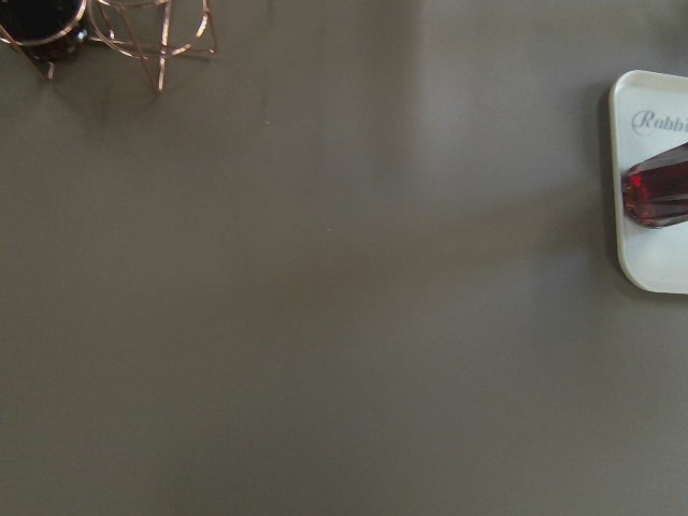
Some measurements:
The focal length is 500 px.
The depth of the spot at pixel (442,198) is 0.45 m.
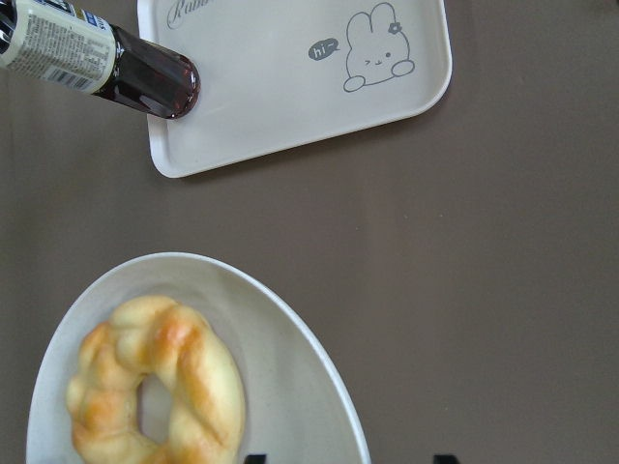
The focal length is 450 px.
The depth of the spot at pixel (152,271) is 0.22 m.
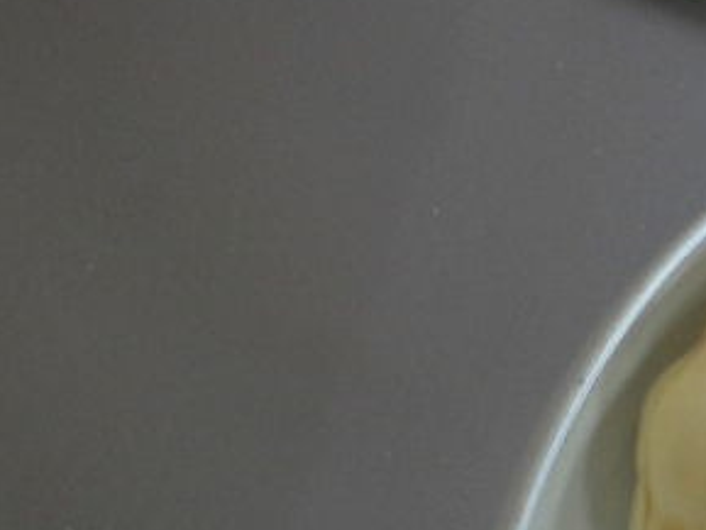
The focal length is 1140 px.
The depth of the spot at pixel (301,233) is 0.33 m.
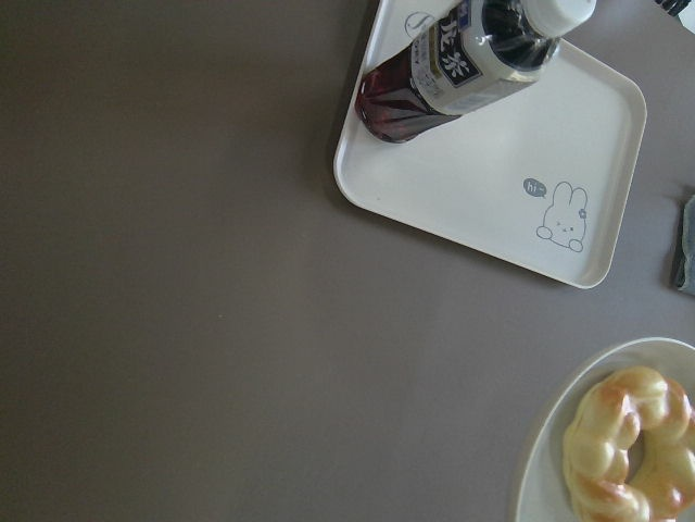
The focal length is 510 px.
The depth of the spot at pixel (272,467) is 0.42 m.
